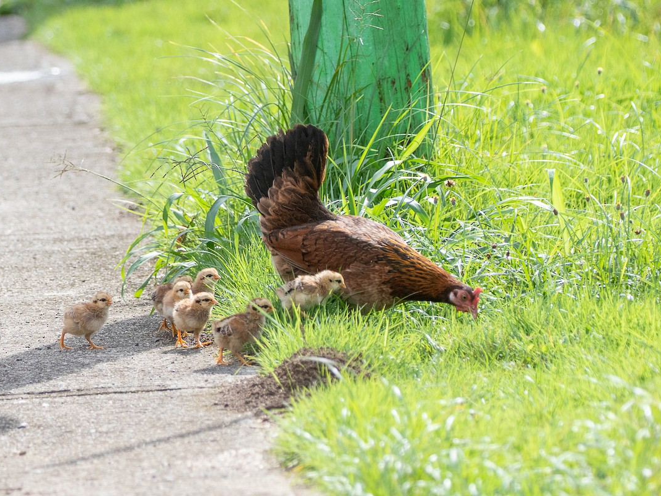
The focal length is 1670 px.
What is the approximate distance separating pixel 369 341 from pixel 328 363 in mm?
780

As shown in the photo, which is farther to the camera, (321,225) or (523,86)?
(523,86)

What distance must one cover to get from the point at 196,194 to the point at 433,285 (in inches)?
106

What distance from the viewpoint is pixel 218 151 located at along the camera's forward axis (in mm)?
12318

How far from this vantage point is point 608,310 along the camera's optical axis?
787cm

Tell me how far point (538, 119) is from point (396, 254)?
5.55 metres

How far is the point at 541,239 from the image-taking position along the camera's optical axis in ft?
32.4

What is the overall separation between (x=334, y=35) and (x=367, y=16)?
26 cm

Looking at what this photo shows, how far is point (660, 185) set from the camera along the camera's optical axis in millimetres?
10881

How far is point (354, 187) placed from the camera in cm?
1059

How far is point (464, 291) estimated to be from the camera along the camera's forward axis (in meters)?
8.37

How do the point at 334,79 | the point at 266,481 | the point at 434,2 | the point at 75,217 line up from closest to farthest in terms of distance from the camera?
the point at 266,481
the point at 334,79
the point at 75,217
the point at 434,2

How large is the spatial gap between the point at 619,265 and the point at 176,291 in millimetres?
2421

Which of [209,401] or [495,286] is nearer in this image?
[209,401]

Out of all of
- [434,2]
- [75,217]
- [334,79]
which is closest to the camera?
[334,79]

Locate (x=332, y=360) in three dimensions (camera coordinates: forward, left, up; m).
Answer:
(7.50, -0.01, -0.51)

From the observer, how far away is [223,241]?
10.4 meters

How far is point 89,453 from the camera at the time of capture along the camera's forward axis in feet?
21.7

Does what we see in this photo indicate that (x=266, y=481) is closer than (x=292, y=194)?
Yes

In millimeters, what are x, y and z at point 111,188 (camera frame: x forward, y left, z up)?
(15729, 2069, 558)

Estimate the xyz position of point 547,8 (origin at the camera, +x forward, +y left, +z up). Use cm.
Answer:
(2135, -278, 306)

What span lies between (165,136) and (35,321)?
6.54m

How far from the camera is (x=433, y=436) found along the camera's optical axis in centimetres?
577
